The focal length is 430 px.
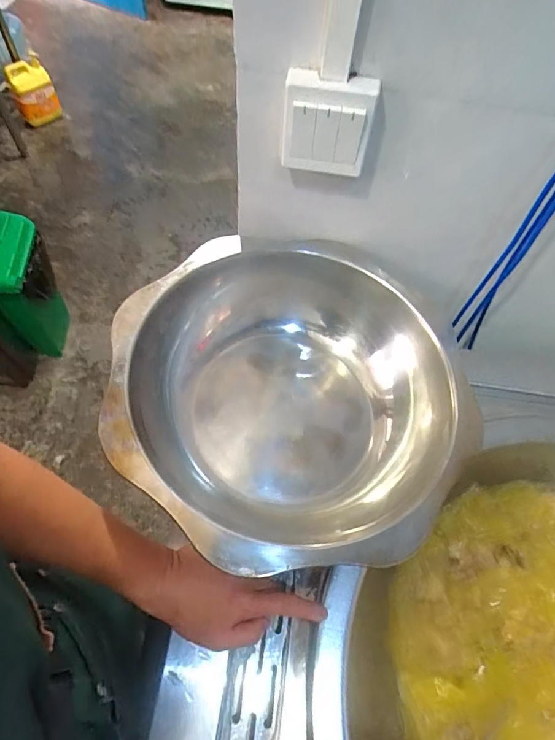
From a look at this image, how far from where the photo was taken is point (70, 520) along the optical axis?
368 mm

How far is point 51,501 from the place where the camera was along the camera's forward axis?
1.191 ft

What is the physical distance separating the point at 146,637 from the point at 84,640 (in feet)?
0.698

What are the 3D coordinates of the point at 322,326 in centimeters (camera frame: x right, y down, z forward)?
(5.7, -5.5, 54.3)

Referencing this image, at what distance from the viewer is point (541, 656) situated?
0.477 m

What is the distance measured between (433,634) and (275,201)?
0.553 meters

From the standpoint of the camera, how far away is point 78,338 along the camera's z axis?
1664mm

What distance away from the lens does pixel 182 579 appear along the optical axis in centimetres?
39.9

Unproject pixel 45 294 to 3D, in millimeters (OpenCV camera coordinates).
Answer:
(-707, -229, 1302)

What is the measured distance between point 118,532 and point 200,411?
0.169 m

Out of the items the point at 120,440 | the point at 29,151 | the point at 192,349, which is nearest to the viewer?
the point at 120,440

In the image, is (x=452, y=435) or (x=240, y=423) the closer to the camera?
(x=452, y=435)

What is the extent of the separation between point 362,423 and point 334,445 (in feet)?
0.151

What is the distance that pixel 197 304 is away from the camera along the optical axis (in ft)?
1.689

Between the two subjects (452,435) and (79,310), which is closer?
(452,435)

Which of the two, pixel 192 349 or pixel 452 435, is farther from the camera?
pixel 192 349

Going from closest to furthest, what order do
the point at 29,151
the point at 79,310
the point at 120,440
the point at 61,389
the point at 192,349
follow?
the point at 120,440 → the point at 192,349 → the point at 61,389 → the point at 79,310 → the point at 29,151

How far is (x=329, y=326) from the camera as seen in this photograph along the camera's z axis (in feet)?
1.762

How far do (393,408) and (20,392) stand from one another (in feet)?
4.826

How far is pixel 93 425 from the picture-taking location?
1492 mm

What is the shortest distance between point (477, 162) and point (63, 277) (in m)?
1.731

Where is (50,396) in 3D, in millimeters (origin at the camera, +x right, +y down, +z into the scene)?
(-814, 96, 1532)

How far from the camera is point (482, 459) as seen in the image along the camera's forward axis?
53.7 cm
